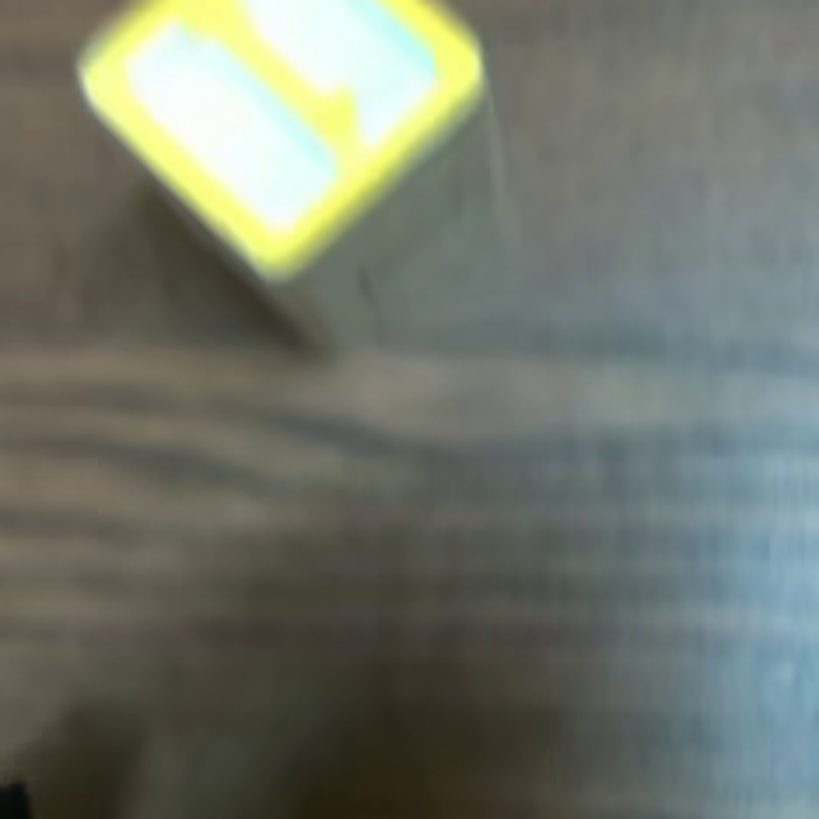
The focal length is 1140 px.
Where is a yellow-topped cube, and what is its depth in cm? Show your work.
Pixel: (285, 71)
Edges: (200, 223), (437, 0)
Span in pixels = √((437 - 200)² + (223 - 0)²) = 325 px
Actual span ≈ 3.1 cm
Distance from the camera = focal length × actual span / span in pixels = 1140 × 3.1 / 325 = 10.9 cm
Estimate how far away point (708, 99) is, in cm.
14.1
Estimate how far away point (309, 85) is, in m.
0.108
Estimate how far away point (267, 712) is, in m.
0.126
